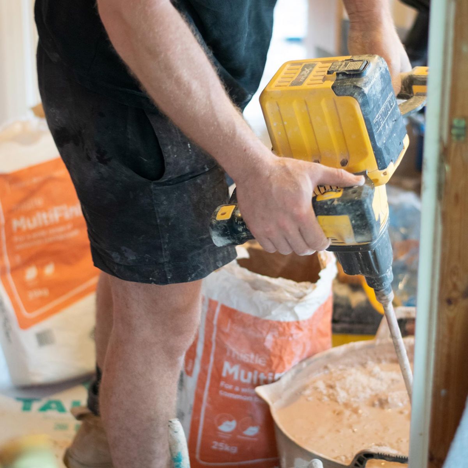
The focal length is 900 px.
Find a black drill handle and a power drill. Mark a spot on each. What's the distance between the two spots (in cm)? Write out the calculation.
Black drill handle: pixel (229, 225), depth: about 117.5 cm
Power drill: pixel (348, 142), depth: about 119.1 cm
Offset in the image plane: about 19.1 cm
Depth offset = 119.1 - 117.5 = 1.6 cm
Distance = sqrt(offset in the image plane^2 + depth offset^2) = sqrt(19.1^2 + 1.6^2) = 19.2 cm
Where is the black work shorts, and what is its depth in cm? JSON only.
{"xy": [135, 184], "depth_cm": 126.1}
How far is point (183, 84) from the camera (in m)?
1.117
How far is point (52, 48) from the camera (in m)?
1.267
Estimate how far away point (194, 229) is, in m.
1.294
